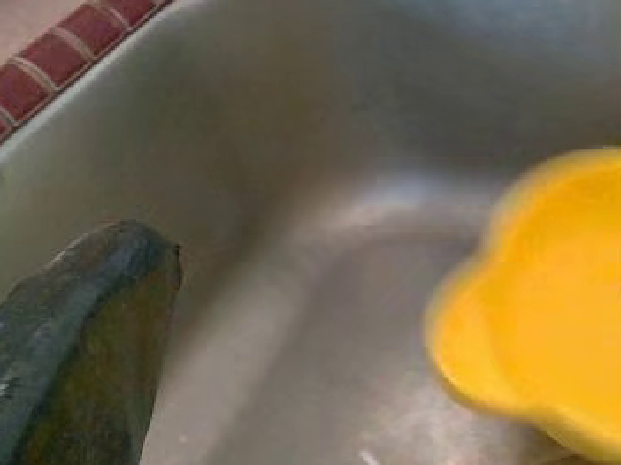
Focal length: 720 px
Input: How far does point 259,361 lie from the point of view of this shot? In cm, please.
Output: 32.0 cm
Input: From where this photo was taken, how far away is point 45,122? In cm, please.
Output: 24.9 cm
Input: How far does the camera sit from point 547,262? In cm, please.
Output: 24.6 cm
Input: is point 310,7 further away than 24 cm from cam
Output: Yep
